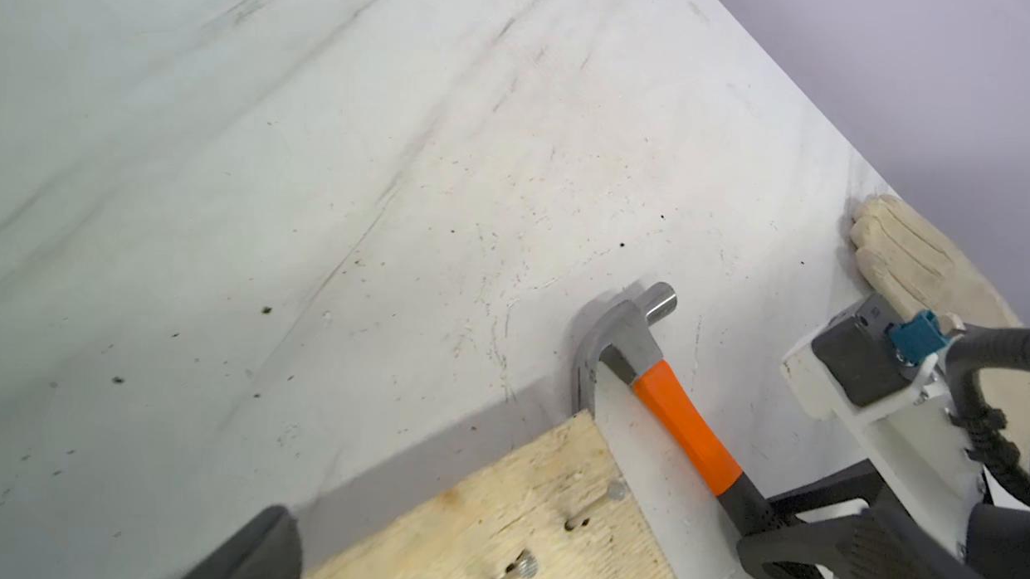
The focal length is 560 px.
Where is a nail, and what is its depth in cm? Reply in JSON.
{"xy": [618, 486], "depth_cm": 25.9}
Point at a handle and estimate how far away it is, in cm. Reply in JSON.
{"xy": [657, 386], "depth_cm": 32.3}
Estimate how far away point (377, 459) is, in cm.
26.0
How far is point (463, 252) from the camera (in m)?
0.340
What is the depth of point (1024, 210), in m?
0.575
